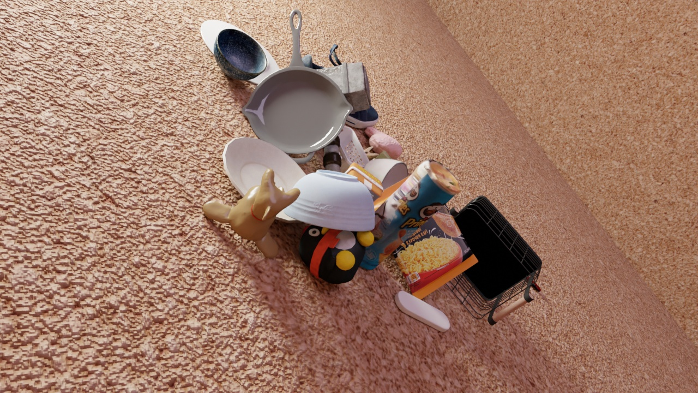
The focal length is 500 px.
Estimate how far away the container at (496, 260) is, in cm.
108.5
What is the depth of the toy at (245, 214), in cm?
73.7
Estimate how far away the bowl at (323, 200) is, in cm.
80.0
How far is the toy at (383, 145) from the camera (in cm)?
129.2
